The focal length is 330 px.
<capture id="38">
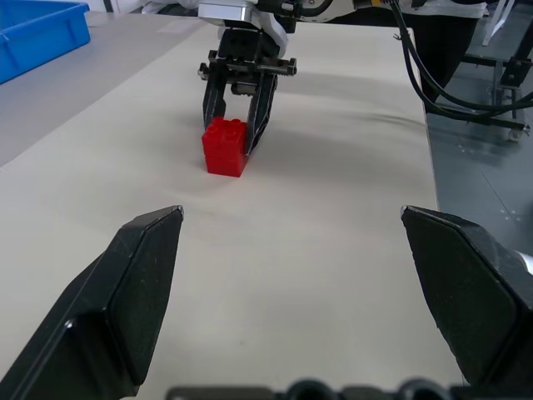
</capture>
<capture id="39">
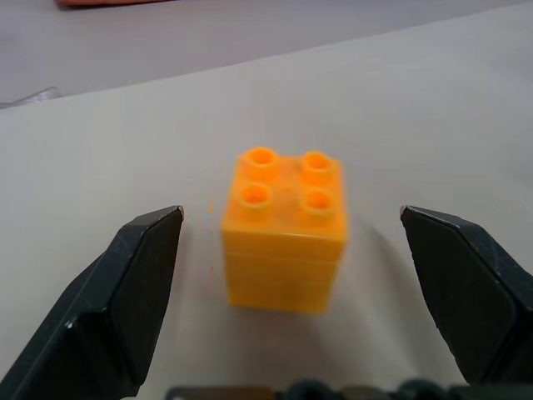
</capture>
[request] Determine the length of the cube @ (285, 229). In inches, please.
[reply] 1.9
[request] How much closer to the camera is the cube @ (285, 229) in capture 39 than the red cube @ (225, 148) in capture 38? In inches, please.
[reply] 7.4
